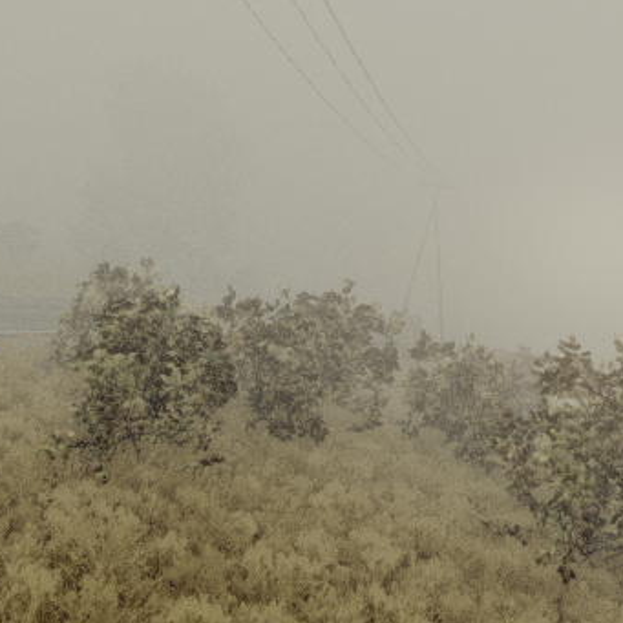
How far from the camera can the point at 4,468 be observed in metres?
8.70

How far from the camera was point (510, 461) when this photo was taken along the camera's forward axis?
11.1 meters

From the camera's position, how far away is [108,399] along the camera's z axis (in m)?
9.50

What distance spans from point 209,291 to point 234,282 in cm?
322

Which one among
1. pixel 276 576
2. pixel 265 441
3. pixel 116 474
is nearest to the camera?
pixel 276 576

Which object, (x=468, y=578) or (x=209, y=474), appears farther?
(x=209, y=474)

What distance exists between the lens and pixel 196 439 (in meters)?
11.0

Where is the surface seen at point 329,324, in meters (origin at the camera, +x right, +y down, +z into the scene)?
(0.48, 0.30, 15.00)

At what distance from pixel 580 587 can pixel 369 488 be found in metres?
3.66

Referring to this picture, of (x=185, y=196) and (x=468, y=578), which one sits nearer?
(x=468, y=578)

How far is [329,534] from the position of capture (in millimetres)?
8857

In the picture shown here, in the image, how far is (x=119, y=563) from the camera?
6510 millimetres

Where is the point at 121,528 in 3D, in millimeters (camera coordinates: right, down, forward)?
(-2063, 2353, 6514)

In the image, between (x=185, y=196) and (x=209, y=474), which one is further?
(x=185, y=196)

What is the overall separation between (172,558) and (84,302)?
7417 mm

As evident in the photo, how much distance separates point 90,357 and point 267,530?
13.1 ft

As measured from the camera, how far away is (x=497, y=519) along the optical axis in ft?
34.0

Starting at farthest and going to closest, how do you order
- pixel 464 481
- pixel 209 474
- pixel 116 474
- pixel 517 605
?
pixel 464 481 → pixel 209 474 → pixel 116 474 → pixel 517 605

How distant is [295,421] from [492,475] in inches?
212
